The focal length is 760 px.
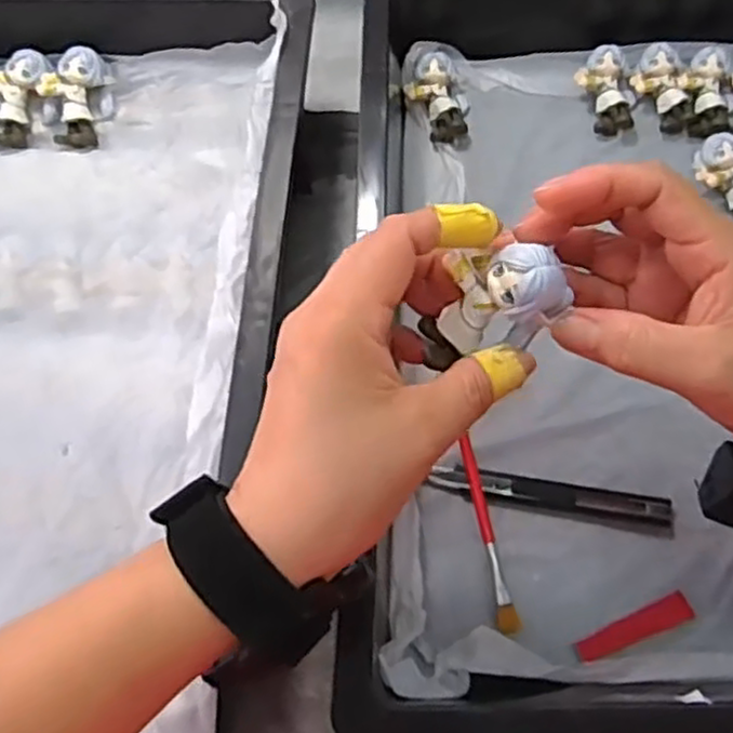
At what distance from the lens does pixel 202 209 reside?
1.543 ft

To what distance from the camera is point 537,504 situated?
1.388 feet

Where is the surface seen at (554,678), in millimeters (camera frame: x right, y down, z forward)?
(88, 140, 357)

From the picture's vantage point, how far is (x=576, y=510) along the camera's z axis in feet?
1.375

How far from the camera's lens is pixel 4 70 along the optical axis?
1.653ft

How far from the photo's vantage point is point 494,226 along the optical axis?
26.1 centimetres

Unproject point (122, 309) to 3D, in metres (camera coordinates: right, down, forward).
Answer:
(-0.140, -0.037, 0.464)

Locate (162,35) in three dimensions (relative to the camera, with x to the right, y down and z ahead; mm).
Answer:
(-129, -216, 487)

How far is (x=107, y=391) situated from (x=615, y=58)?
38.4 cm

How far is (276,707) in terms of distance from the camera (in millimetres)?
415

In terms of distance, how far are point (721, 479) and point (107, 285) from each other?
0.357m

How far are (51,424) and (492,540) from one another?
0.800 feet

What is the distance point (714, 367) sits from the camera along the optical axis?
0.817ft

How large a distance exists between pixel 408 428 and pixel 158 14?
1.188 ft

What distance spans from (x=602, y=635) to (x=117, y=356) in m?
0.303

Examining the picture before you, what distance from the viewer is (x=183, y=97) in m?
0.500

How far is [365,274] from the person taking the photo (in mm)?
244

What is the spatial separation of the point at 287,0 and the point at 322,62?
115 millimetres
